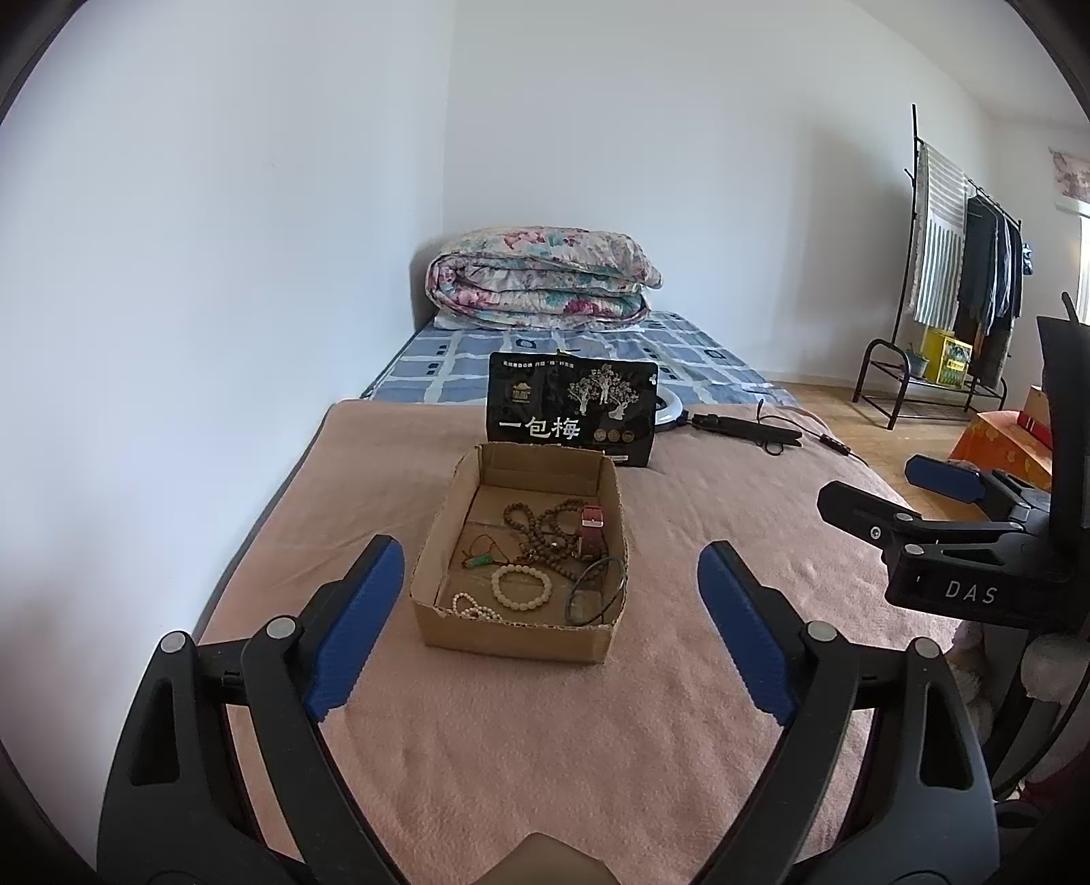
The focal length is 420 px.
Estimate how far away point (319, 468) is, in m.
0.54
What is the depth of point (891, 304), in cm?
176.2
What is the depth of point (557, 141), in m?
1.42
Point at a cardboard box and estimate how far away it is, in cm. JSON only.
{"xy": [497, 474], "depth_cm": 52.6}
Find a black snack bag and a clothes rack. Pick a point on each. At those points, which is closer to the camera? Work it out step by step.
Black snack bag: at (550, 397), depth ≈ 57.7 cm
Clothes rack: at (898, 369), depth ≈ 157.0 cm
Depths: 57.7 < 157.0
Answer: black snack bag
